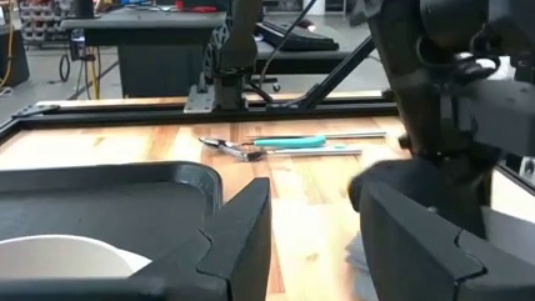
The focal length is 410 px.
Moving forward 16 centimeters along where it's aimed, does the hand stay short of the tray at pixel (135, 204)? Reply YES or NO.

YES

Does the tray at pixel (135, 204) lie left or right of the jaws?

left

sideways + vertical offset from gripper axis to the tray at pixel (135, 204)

left: 17.6 centimeters / down: 18.7 centimeters

